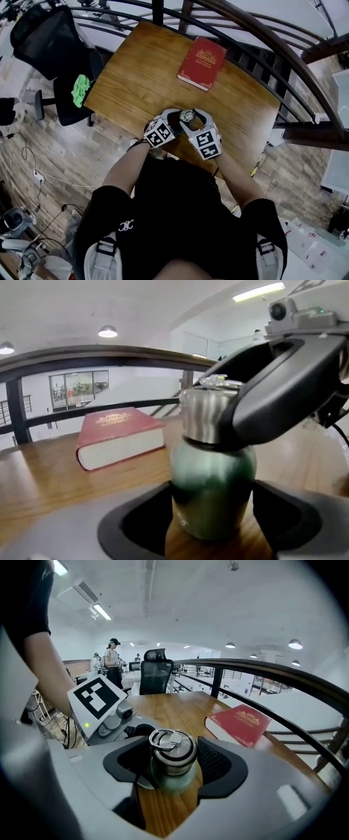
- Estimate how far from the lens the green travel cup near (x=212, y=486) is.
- 0.07 m
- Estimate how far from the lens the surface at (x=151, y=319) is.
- 2.93 m
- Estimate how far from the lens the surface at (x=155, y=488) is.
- 0.08 m
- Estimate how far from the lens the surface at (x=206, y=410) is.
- 0.07 m
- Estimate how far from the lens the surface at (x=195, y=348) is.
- 3.42 m
